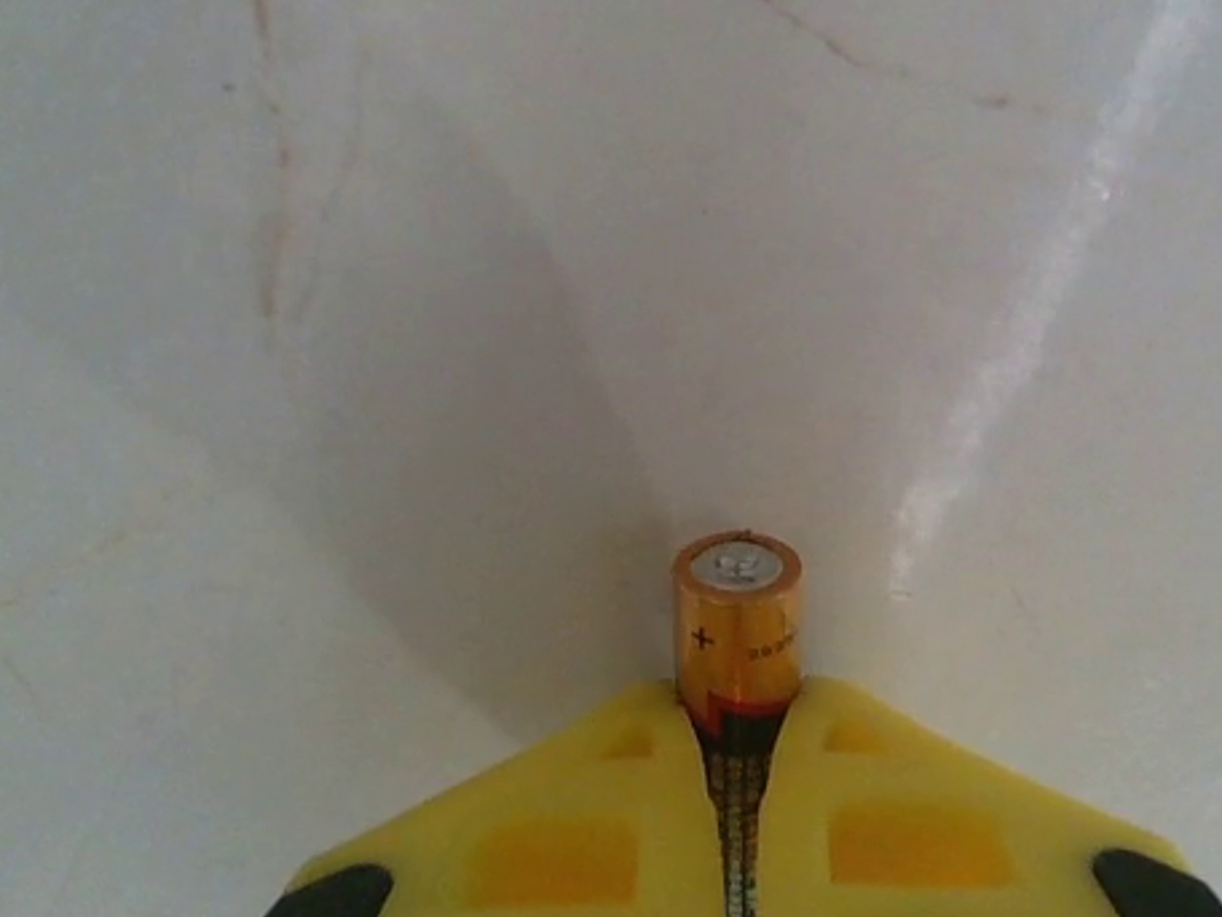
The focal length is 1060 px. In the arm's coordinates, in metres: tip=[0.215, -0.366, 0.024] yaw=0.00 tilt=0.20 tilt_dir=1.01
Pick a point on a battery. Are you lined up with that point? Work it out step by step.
Battery: at (738, 577)
Where the gripper would land: (736, 714)
Gap right in the image ≈ -0.001 m
Gap up in the image ≈ 0.019 m
Image right, in the arm's axes = (cos(yaw), sin(yaw)) = (cos(0.00), sin(0.00)) = (1.000, 0.000)
Image up, in the arm's axes = (-sin(yaw), cos(yaw)) = (0.000, 1.000)
Move = gap right × image right + gap up × image up = -0.001 × (1.000, 0.000) + 0.019 × (0.000, 1.000) = (-0.001, 0.019) m
Target = tip + move = (0.215, -0.366) + (-0.001, 0.019) = (0.214, -0.347) m
Distance to move = √((-0.001)² + 0.019²) = 0.019 m
Lined up (within 0.02 m)? 0.019 < 0.02, so yes
